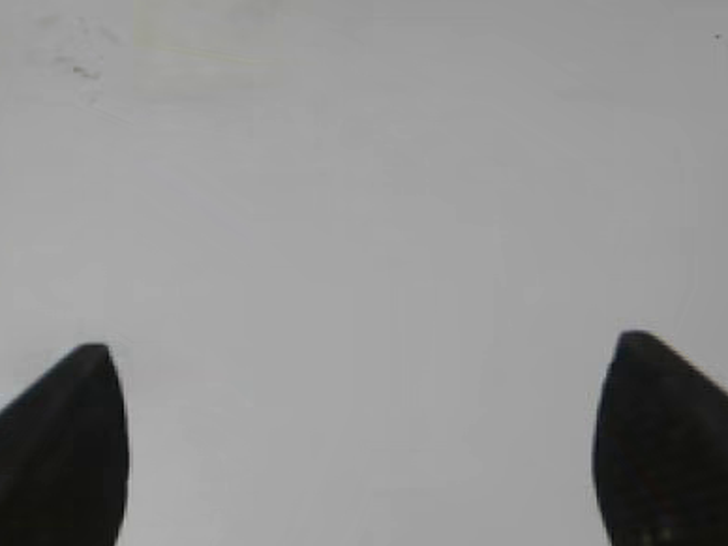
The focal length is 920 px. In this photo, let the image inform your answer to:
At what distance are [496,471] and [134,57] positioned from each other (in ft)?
0.848

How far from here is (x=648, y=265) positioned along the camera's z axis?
39.2 centimetres

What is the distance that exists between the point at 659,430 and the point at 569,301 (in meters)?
0.281

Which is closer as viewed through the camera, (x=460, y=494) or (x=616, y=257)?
(x=460, y=494)

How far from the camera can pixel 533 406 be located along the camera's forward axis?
1.148ft

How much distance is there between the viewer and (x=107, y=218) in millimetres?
384

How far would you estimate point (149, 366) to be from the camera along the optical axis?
0.347 meters

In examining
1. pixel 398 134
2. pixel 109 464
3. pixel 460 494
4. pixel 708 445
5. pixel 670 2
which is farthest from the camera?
pixel 670 2

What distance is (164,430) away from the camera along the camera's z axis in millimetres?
333

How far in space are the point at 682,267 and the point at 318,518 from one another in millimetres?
188

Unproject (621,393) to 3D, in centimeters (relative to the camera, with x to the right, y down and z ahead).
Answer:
(3.1, 1.4, 11.2)

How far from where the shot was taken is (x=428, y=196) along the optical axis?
40.4 centimetres

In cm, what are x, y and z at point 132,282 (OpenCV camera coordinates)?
(-9.2, 0.4, 36.7)

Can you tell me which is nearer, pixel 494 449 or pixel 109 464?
pixel 109 464

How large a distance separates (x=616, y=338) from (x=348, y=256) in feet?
0.372

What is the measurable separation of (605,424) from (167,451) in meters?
0.236

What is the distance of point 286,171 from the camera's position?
407mm

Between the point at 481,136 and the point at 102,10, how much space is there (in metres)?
0.200

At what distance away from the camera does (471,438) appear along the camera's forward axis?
34.0 centimetres

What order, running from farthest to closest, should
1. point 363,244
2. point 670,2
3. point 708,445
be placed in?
point 670,2, point 363,244, point 708,445

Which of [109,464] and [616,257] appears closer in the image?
[109,464]

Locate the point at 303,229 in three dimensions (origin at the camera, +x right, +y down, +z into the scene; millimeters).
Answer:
(-26, -18, 388)

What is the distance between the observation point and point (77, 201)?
38.8cm
